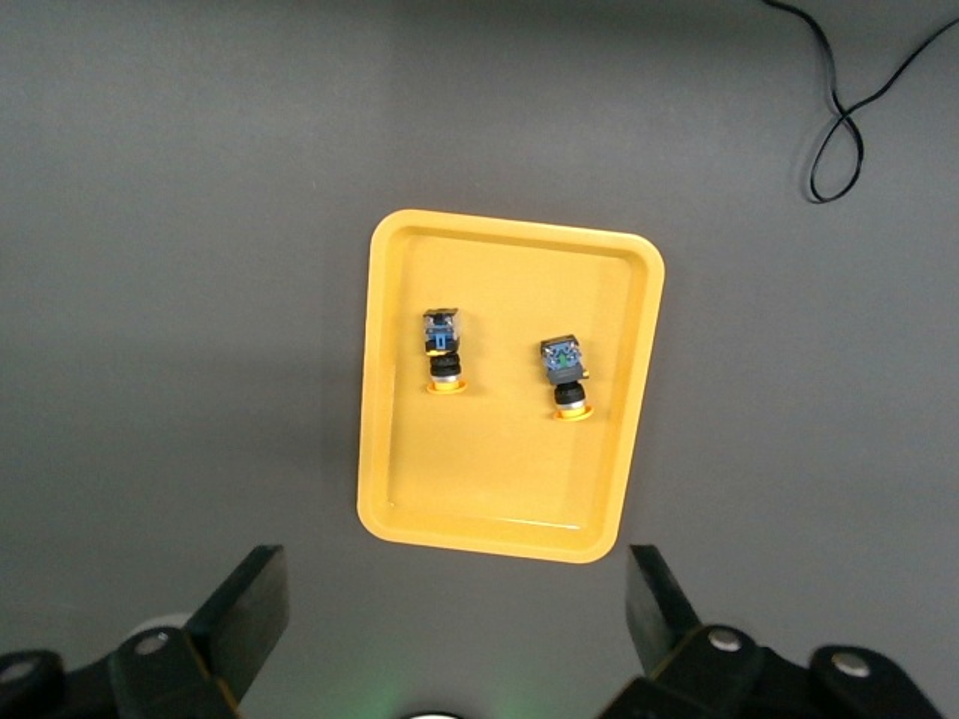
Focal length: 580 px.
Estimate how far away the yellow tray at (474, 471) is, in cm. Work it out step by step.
Actual size ≈ 33.3 cm
Opposite edges: (483, 550), (522, 221)
Size in the image = √((522 - 483)² + (550 - 221)²) = 331 px
Depth = focal length · actual size / size in the image = 580 · 33.3 / 331 = 58.4 cm
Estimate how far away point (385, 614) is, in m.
0.655
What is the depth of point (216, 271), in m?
0.565
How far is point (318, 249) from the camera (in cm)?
55.4
